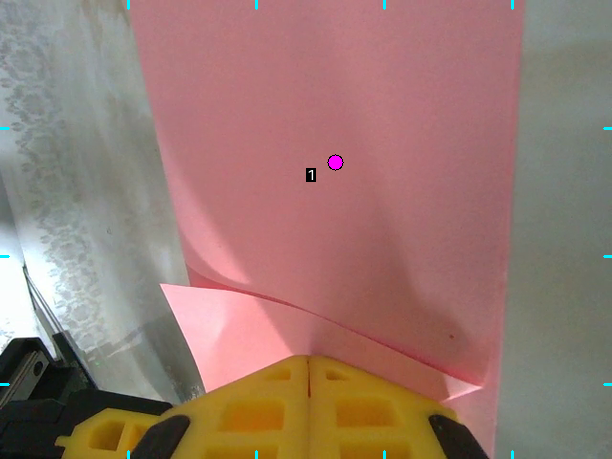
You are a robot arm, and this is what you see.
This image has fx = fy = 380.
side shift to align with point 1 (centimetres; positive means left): -0.5
